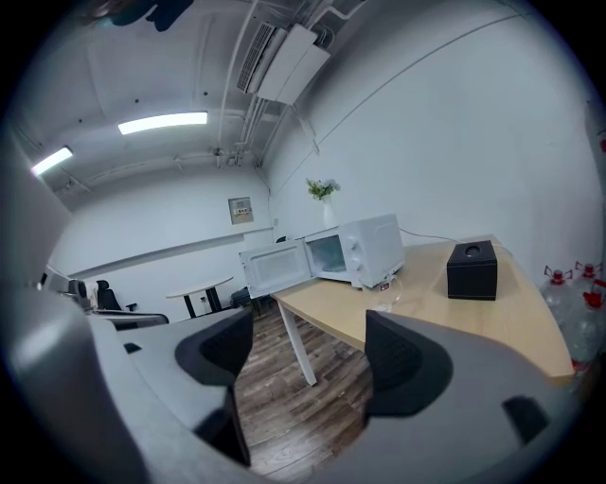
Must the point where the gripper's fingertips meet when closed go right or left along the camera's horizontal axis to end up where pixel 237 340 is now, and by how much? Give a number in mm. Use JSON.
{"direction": "left", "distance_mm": 30}

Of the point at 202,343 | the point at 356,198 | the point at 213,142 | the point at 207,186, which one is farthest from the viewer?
the point at 207,186

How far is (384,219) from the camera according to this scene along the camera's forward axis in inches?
21.00

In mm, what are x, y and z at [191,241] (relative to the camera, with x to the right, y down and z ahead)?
(-2130, -15, 2270)

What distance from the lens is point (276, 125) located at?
83.54 inches

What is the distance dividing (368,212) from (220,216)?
2.692m

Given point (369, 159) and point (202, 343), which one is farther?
point (369, 159)

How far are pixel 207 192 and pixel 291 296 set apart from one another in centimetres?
297.4

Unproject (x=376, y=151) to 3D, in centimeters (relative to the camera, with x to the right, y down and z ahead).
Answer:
(62.8, -80.4, 106.5)

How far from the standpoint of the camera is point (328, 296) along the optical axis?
1.763 ft

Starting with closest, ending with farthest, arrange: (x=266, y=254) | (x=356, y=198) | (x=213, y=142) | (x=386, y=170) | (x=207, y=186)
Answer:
1. (x=266, y=254)
2. (x=386, y=170)
3. (x=356, y=198)
4. (x=213, y=142)
5. (x=207, y=186)

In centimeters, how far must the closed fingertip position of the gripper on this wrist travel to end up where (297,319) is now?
193.8

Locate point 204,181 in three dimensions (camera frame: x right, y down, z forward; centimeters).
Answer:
(-210.0, -125.6, 247.4)

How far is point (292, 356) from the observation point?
1105mm

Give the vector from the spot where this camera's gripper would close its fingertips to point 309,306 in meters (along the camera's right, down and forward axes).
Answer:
(0.021, 0.181, 0.386)

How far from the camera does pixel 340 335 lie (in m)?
0.312

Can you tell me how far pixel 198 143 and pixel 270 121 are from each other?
4.622 ft

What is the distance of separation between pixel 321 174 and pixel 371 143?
74.6 centimetres

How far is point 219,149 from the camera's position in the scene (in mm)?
2041

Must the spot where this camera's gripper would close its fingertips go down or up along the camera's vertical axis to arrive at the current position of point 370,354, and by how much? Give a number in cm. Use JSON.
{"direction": "down", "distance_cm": 1.9}

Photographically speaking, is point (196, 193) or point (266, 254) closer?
point (266, 254)

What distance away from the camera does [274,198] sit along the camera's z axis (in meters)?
3.022

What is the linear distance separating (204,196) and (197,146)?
1.006 m

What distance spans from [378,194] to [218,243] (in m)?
2.786

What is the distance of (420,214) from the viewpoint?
0.895 m

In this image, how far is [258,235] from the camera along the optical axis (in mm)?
3053
